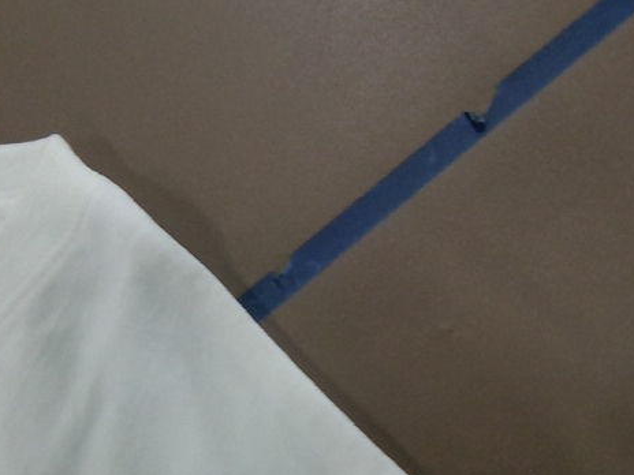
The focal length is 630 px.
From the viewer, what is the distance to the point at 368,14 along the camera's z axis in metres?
0.201

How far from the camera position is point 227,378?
17.8cm

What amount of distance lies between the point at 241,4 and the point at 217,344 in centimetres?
11.2

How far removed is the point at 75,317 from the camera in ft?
0.648

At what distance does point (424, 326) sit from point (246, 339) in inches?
1.97

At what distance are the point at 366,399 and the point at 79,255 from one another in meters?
0.099

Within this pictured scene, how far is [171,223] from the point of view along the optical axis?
0.200 m

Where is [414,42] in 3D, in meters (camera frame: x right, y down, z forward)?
(0.030, -0.060, 0.195)

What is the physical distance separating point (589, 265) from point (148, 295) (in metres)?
0.127

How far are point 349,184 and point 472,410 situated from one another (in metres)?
0.073

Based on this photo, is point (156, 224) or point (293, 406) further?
point (156, 224)

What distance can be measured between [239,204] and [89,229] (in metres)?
0.048

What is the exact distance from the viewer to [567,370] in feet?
0.536

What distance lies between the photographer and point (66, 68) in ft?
0.727

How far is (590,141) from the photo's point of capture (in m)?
0.176

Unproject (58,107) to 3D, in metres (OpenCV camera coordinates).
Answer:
(-0.087, -0.044, 0.219)

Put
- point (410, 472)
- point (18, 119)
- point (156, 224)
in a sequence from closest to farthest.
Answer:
point (410, 472)
point (156, 224)
point (18, 119)

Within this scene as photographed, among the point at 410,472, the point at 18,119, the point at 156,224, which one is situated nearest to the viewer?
the point at 410,472

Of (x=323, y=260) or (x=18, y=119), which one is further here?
(x=18, y=119)

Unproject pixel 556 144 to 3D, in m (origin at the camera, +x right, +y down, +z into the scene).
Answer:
(0.069, -0.027, 0.178)

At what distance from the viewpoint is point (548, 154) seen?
0.583ft

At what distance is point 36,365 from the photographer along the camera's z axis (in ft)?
0.649
